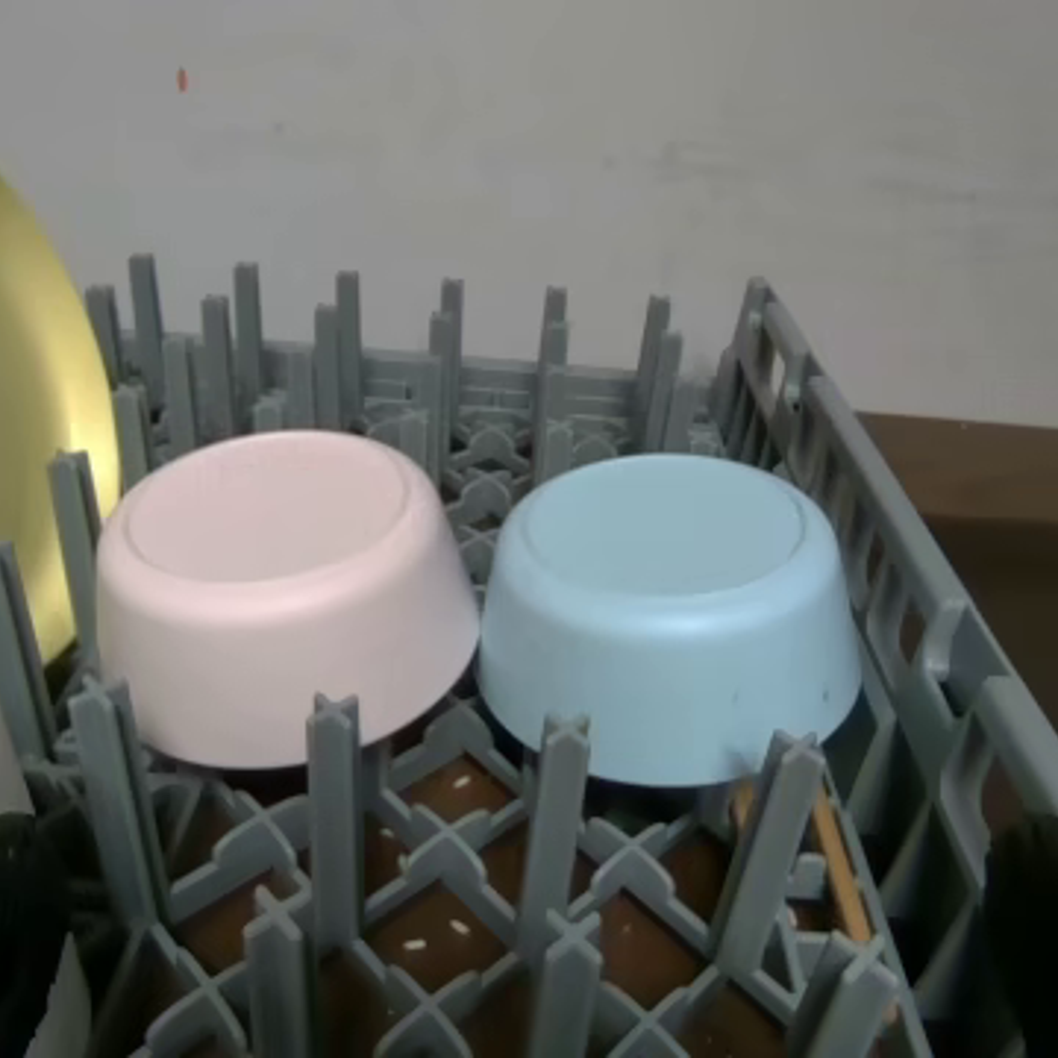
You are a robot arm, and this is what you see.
I'm wondering whether the light blue bowl near (665, 621) is less wide than 7 inches. Write 1 for yes and 0 for no. 1
